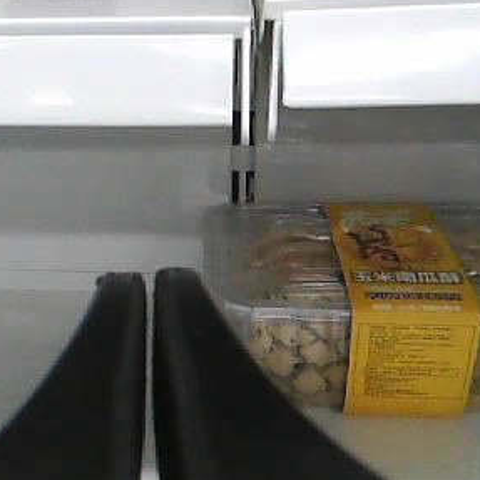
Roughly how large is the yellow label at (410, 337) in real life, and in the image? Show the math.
True size ~ 14.7 cm
Edges: (398, 205), (417, 413)
Size in pixels = sqrt((417 - 398)**2 + (413 - 205)**2) = 209 px
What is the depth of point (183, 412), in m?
0.08
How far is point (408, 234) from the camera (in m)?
0.56
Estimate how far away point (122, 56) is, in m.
0.26
